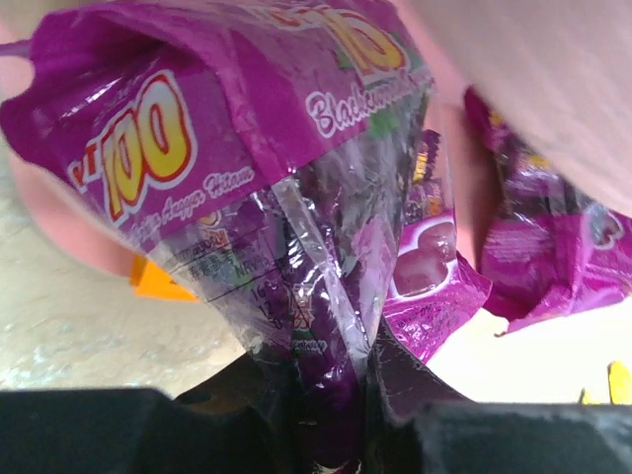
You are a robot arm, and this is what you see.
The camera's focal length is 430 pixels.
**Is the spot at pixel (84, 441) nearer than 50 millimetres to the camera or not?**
yes

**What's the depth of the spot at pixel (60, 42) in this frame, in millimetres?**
Approximately 95 millimetres.

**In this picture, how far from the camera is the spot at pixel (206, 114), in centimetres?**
The camera is 8.4 centimetres from the spot at pixel (206, 114).

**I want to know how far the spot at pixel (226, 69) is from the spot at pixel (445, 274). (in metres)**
Around 0.112 metres, point to point.

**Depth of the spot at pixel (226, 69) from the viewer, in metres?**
0.081 metres, roughly.

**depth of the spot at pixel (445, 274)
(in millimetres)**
Close to 158 millimetres.

